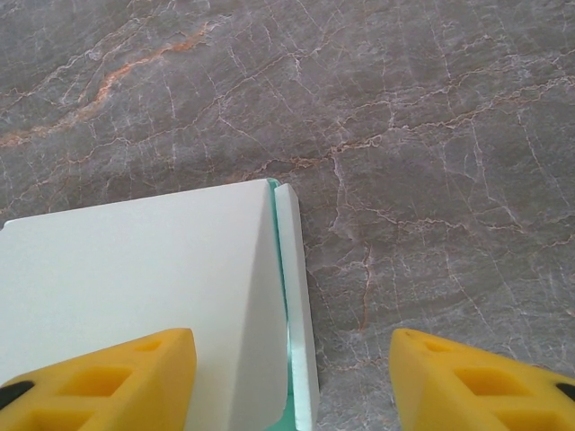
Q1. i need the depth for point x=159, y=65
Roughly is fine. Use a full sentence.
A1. Point x=159, y=65 appears at a camera distance of 22 centimetres.

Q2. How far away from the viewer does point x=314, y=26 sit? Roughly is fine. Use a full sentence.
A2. The range from the camera to point x=314, y=26 is 20 centimetres.

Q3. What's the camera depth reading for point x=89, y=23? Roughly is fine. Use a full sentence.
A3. The depth of point x=89, y=23 is 24 centimetres.

